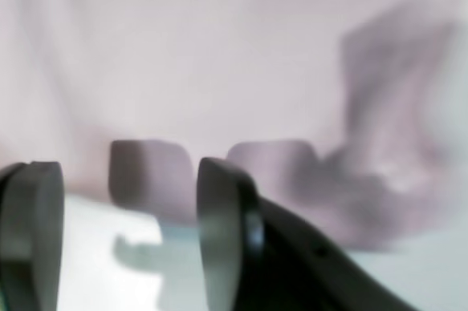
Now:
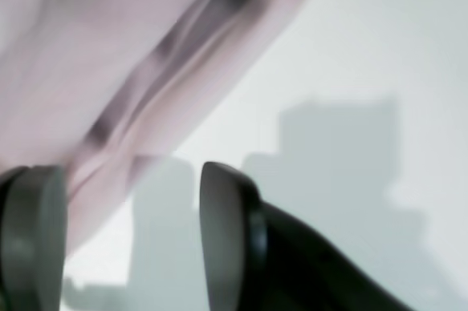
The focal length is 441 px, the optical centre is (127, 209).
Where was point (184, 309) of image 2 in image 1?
hidden
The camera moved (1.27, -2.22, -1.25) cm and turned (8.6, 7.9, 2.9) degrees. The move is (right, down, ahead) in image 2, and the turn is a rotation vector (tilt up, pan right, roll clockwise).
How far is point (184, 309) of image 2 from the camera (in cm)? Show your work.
Same point in image 1: hidden, so can't triangulate
Depth ≈ 19.7 cm
